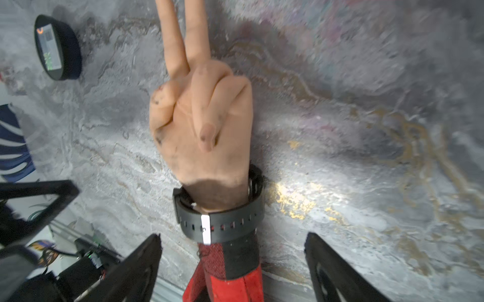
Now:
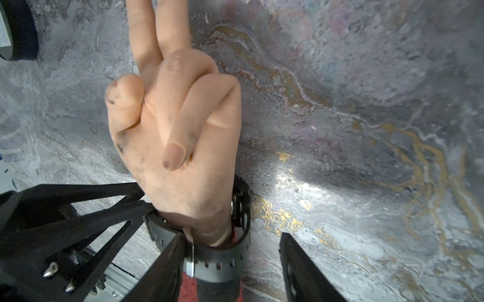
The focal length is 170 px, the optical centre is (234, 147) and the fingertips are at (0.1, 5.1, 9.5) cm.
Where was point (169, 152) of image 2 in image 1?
[204, 129]
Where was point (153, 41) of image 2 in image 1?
[183, 58]
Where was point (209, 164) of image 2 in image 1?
[230, 146]
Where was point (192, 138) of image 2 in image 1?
[220, 119]
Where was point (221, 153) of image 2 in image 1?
[239, 136]
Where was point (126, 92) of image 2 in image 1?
[169, 93]
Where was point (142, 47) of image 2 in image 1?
[174, 62]
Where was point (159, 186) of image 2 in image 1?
[190, 169]
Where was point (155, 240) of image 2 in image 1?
[185, 226]
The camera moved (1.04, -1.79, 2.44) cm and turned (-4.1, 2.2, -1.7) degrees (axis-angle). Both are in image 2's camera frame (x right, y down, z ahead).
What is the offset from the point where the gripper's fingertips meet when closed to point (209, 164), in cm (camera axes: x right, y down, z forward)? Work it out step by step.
Same point in image 1: (230, 146)
Lens distortion: small
With the camera's turn undone = (230, 146) rotated by (4.1, -2.2, 1.7) degrees = (224, 134)
Shift in y = 134 − 164 = -30 px
Pixels from centre = 134 − 147 = -13 px
Depth = (focal length × move down − pixels from centre × move ahead) / shift = (170 × (-1.79) − (-13) × 2.44) / (-30) = (-304.3 − (-31.72)) / (-30) = -272.58 / (-30) = 9.1 cm
Right of the camera = (x − centre x) × depth / focal length = (209 − 234) × 9.1 / 170 = -1.3 cm
Down from the camera = (y − centre y) × depth / focal length = (164 − 147) × 9.1 / 170 = 0.9 cm
From the fingertips = (right, down, depth) − fingertips = (-1.3, 0.9, 9.1) − (0.1, 5.1, 9.5) = (-1.4, -4.2, -0.4) cm
Is that point where the fingertips would close? no
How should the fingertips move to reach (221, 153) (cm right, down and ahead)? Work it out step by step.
Same point in image 1: (239, 136)
Lens distortion: small
With the camera's turn undone = (239, 136) rotated by (4.1, -2.2, 1.7) degrees = (233, 124)
Shift in y = 124 − 153 = -29 px
Pixels from centre = 124 − 147 = -23 px
Depth = (focal length × move down − pixels from centre × move ahead) / shift = (170 × (-1.79) − (-23) × 2.44) / (-29) = (-304.3 − (-56.12)) / (-29) = -248.18 / (-29) = 8.6 cm
Right of the camera = (x − centre x) × depth / focal length = (221 − 234) × 8.6 / 170 = -0.7 cm
Down from the camera = (y − centre y) × depth / focal length = (153 − 147) × 8.6 / 170 = 0.3 cm
From the fingertips = (right, down, depth) − fingertips = (-0.7, 0.3, 8.6) − (0.1, 5.1, 9.5) = (-0.8, -4.8, -0.9) cm
Is that point where the fingertips would close? no
